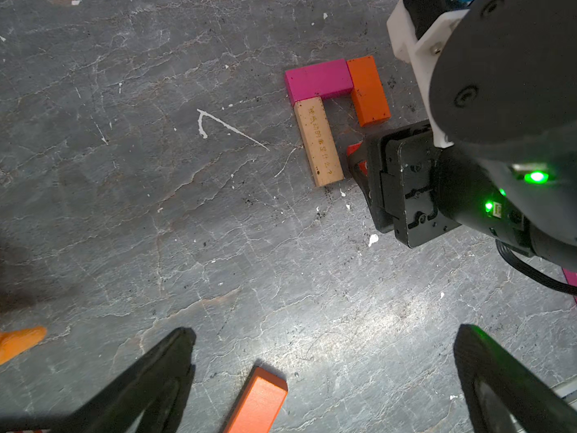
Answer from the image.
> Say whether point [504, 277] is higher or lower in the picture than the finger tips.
higher
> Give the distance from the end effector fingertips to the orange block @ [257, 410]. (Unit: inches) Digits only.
6.7
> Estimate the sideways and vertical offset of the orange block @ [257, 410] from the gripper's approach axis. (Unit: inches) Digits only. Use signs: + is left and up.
(+2.1, -6.0)
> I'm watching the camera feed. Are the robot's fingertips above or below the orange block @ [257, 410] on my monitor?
above
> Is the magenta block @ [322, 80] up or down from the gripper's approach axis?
up
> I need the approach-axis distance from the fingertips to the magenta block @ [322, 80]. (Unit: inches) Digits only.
8.3
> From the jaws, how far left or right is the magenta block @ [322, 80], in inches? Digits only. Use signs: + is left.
+0.1
